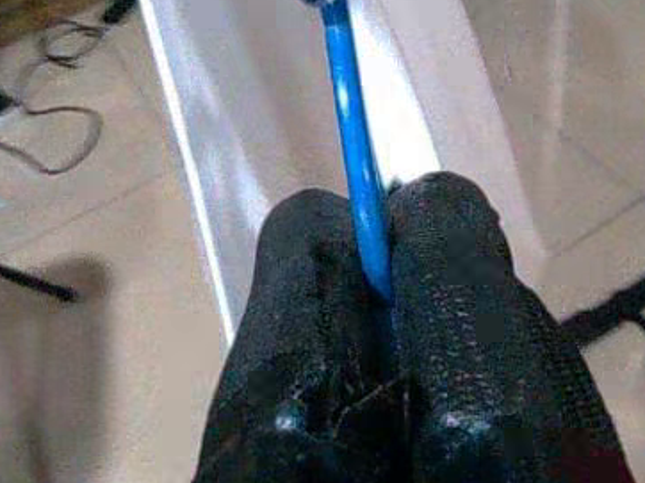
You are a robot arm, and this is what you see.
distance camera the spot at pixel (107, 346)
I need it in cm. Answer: 107.3
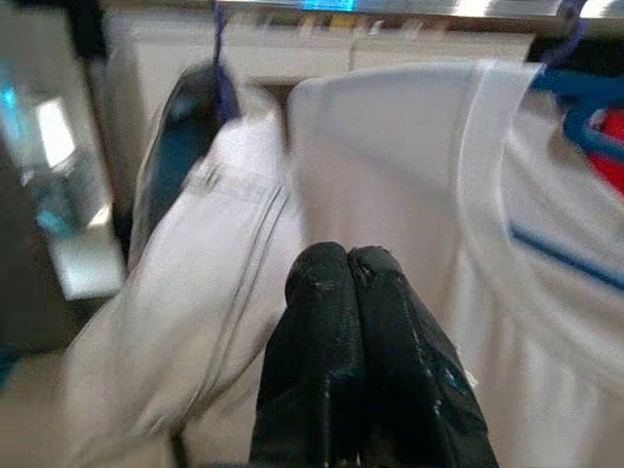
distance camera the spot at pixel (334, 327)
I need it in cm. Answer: 6.5
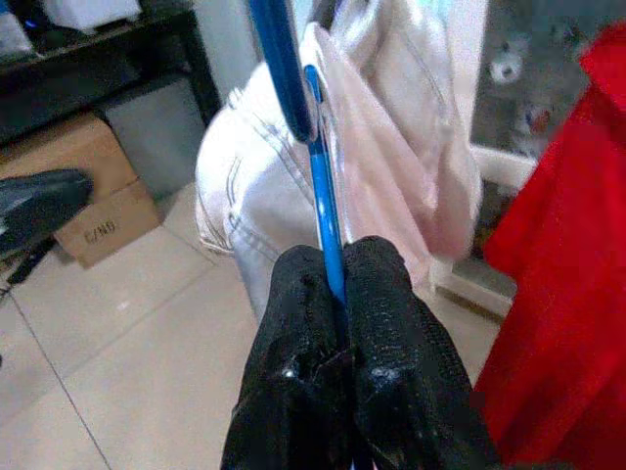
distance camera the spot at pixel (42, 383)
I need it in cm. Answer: 104.6
